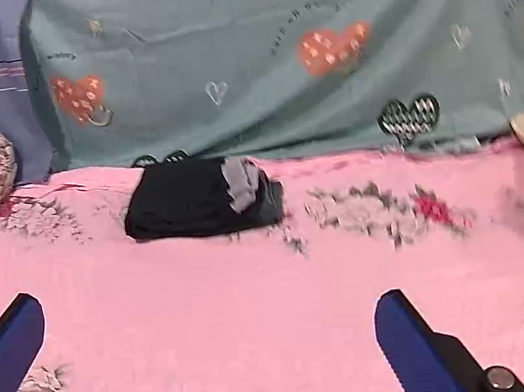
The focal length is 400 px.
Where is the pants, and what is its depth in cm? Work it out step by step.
Pixel: (198, 198)
Opposite edges: (129, 201), (281, 192)
Size in the image = sqrt((281 - 129)^2 + (201 - 192)^2) = 152 px
Real size: about 27.1 cm
Depth = focal length * real size / size in the image = 400 * 27.1 / 152 = 71.3 cm
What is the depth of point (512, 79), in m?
0.70
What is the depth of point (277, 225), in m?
0.64
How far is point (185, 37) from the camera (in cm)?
80.8
